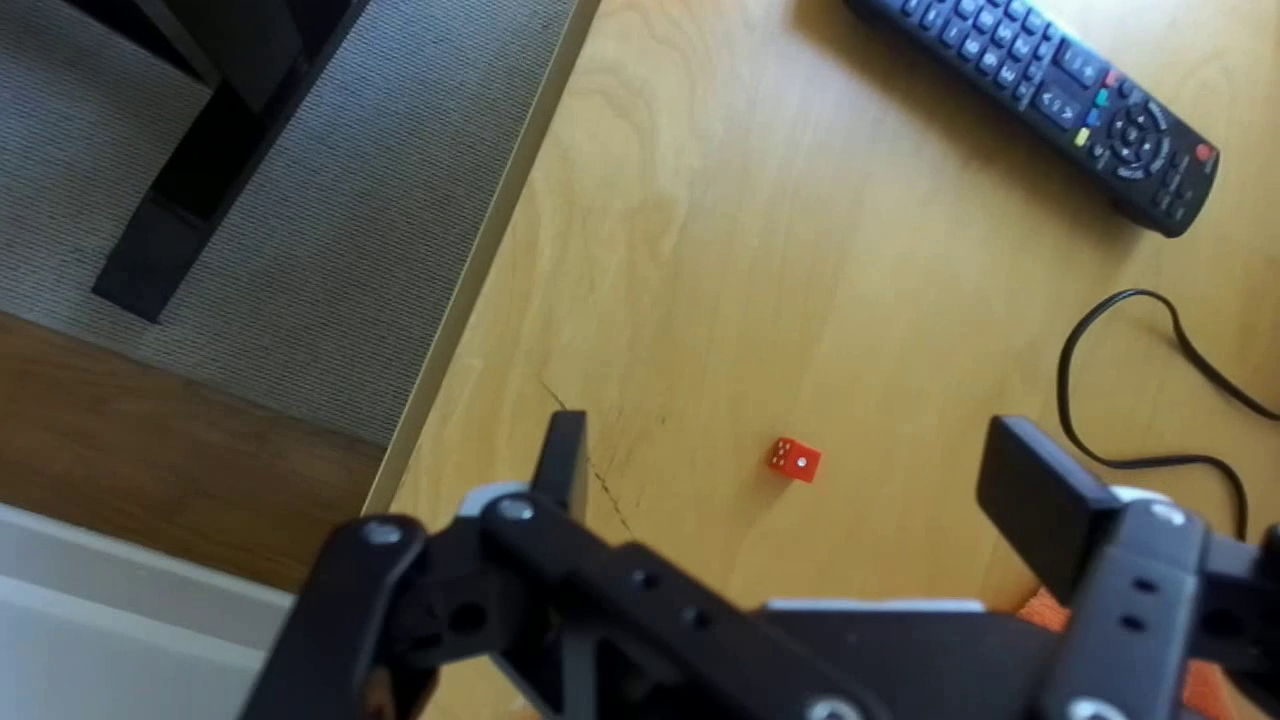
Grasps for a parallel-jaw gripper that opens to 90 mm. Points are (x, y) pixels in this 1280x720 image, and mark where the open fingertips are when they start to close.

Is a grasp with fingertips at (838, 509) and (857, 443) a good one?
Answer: No

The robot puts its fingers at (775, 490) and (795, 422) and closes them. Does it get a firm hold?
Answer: Yes

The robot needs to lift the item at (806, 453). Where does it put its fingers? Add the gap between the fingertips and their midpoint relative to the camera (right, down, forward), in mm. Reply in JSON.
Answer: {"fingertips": [[777, 498], [801, 418]], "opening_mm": 37, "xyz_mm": [64, 42, 324]}

